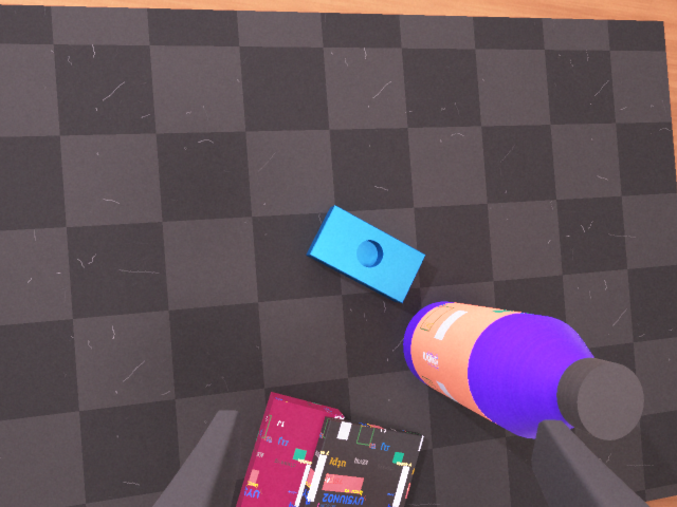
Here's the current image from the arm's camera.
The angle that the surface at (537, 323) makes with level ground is 63 degrees.
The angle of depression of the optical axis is 77 degrees.
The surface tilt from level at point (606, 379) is 0 degrees.
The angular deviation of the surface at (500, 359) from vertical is 27 degrees.
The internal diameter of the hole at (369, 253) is 2 centimeters.
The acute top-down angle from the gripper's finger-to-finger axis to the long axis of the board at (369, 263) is 25 degrees.
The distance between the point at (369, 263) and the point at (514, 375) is 14 centimeters.
